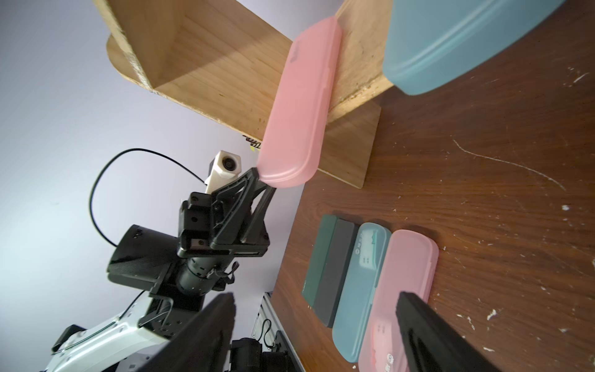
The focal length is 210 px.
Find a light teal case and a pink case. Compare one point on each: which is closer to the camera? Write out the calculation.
Light teal case: at (366, 261), depth ≈ 38.1 cm
Pink case: at (294, 133), depth ≈ 21.3 cm
Depths: 21.3 < 38.1
Answer: pink case
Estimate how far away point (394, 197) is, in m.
0.39
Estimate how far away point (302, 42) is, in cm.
28.5
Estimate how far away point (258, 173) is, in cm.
22.7
